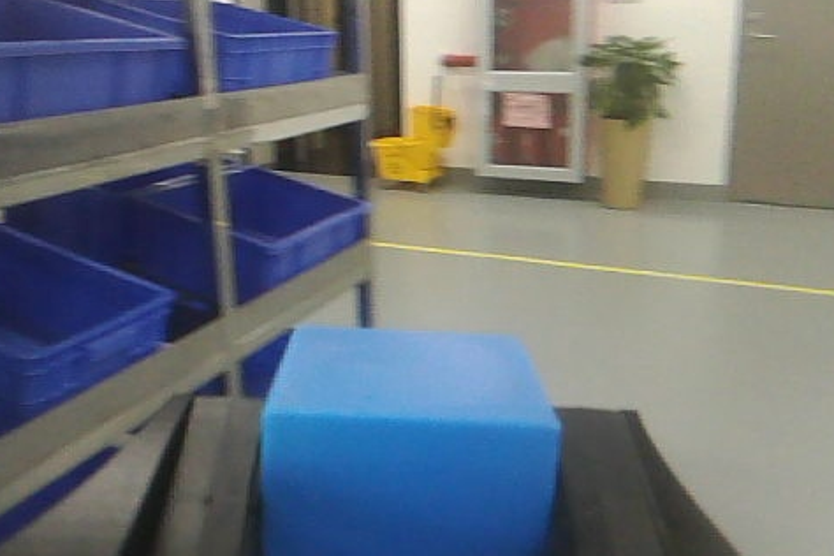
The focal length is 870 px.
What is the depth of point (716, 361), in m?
2.812
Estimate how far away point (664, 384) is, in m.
2.651
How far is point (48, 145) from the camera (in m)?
1.119
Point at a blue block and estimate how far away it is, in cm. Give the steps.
Position in the image: (412, 440)
Edge pixels: (264, 497), (550, 508)
Size in pixels = √((550 − 264)² + (508 − 497)²) = 286 px
Physical size ≈ 3.2 cm
Depth = focal length × physical size ÷ size in pixels = 870 × 3.2 ÷ 286 = 9.7 cm
